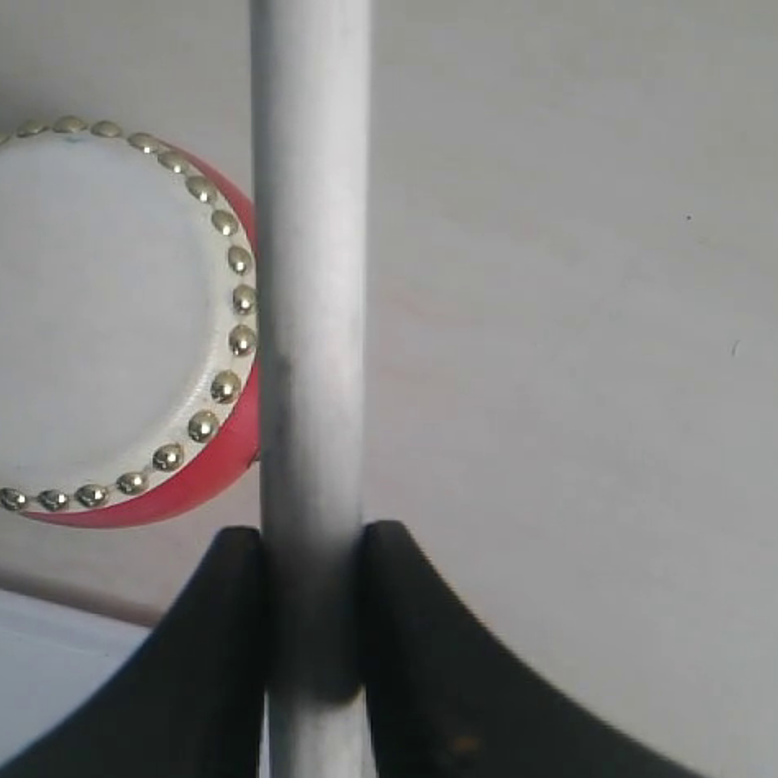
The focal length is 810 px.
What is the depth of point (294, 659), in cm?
10.6
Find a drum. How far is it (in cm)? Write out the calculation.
Location: (68, 345)
Edges: (69, 117), (69, 524)
Size in pixels = 524 − 117 = 407 px
Physical size ≈ 12.5 cm
Distance from the camera = focal length × physical size / size in pixels = 810 × 12.5 / 407 = 24.9 cm
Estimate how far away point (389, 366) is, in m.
0.332
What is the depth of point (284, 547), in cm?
10.4
